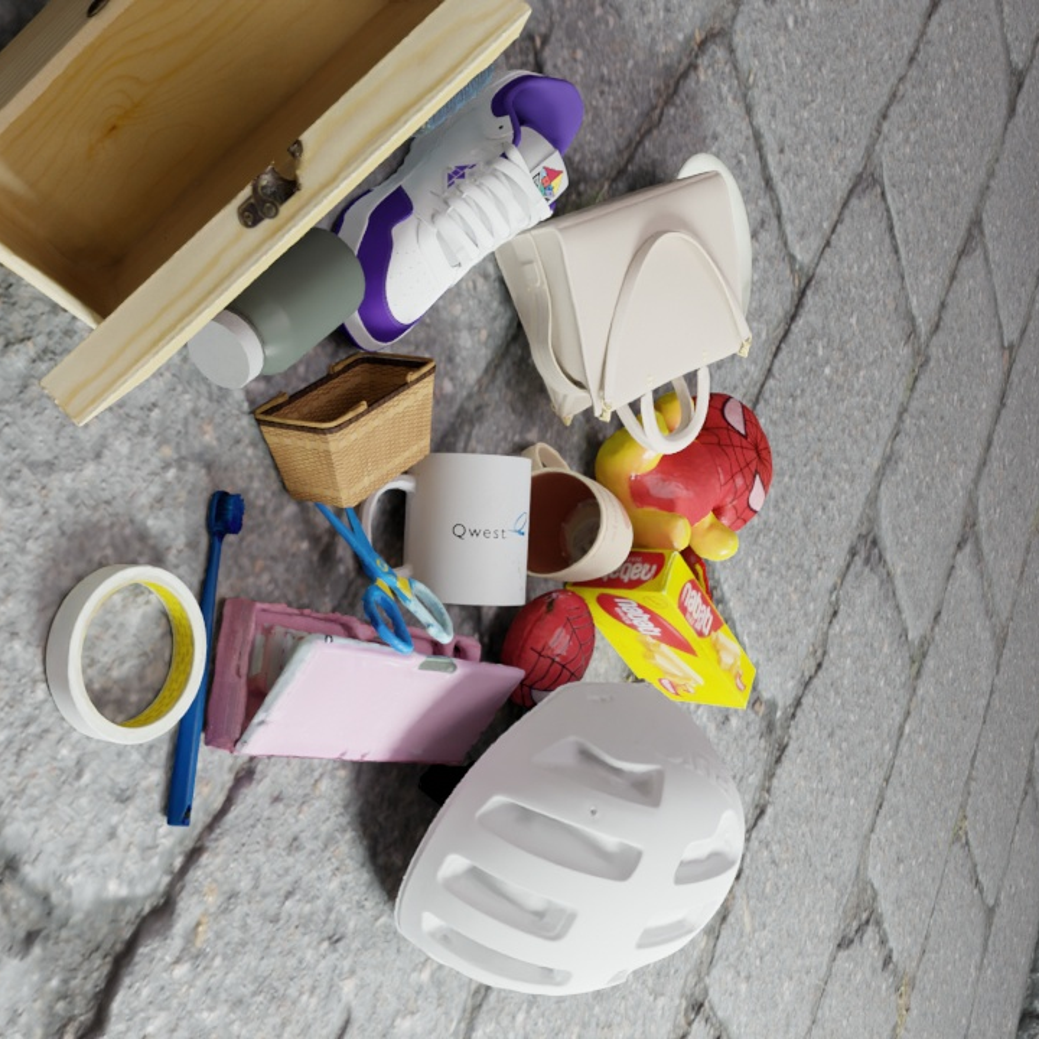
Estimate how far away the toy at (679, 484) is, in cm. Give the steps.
Endpoints: (594, 476), (772, 476)
Real size: about 15.4 cm
Size in the image = 772 - 594 = 178 px
Focal length: about 1320 px
Depth = focal length * real size / size in the image = 1320 * 15.4 / 178 = 114.2 cm
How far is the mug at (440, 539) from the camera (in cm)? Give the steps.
Endpoints: (362, 522), (529, 522)
Real size: about 11.1 cm
Size in the image = 529 - 362 = 167 px
Depth = focal length * real size / size in the image = 1320 * 11.1 / 167 = 87.7 cm
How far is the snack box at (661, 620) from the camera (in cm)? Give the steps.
Endpoints: (632, 551), (716, 706)
Real size: about 14.9 cm
Size in the image = sqrt((716 - 632)^2 + (706 - 551)^2) = 176 px
Depth = focal length * real size / size in the image = 1320 * 14.9 / 176 = 111.8 cm
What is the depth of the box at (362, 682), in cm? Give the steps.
Endpoints: (217, 635), (519, 684)
Real size: about 19.1 cm
Size in the image = sqrt((519 - 217)^2 + (684 - 635)^2) = 306 px
Depth = focal length * real size / size in the image = 1320 * 19.1 / 306 = 82.4 cm
